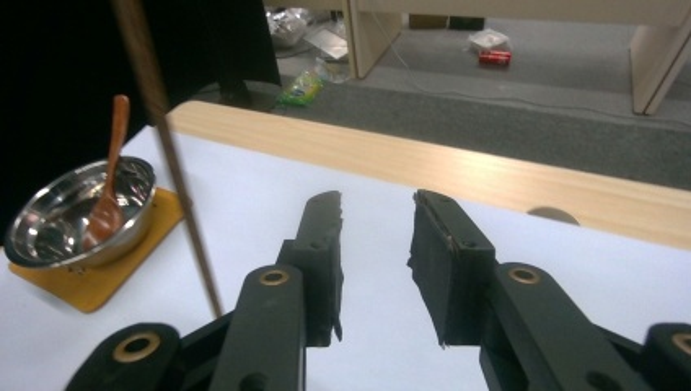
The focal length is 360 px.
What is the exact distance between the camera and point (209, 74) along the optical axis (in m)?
1.612

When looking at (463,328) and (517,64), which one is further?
(517,64)

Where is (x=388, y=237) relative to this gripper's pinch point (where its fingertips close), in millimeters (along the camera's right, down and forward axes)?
(30, 31, 209)

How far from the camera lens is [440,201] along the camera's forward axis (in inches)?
3.70

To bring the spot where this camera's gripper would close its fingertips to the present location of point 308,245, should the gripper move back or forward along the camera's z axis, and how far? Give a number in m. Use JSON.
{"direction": "back", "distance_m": 0.036}

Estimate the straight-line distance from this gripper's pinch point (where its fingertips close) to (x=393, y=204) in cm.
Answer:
23.7

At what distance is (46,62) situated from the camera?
1.001 metres

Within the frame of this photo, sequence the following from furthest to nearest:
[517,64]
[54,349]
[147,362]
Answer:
[517,64], [54,349], [147,362]

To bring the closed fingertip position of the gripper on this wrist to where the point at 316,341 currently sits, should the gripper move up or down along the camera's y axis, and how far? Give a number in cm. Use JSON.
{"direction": "down", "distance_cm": 2.6}

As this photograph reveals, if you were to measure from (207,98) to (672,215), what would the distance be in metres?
1.813

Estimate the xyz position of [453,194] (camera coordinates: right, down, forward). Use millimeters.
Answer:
(114, -1, 373)

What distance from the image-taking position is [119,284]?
1.058 ft

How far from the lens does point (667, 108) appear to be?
1.395 meters

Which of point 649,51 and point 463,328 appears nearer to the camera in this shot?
point 463,328

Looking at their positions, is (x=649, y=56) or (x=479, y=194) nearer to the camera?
(x=479, y=194)

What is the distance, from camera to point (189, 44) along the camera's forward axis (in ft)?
4.794

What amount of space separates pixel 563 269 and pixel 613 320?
0.046 metres

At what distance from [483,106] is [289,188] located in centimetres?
139.5

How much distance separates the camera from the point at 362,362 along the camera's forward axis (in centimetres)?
25.3

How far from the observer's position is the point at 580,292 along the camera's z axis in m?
0.264

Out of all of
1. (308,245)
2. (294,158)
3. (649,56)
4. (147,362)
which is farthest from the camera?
(649,56)

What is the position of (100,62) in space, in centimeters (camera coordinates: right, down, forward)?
(-79.4, -43.2, 113.7)

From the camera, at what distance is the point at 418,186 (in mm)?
387

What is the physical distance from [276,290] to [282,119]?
1.535 feet

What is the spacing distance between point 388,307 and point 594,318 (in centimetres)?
14.6

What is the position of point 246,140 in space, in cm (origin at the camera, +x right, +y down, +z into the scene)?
(-13.5, -7.6, 48.5)

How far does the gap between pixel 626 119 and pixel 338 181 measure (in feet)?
5.015
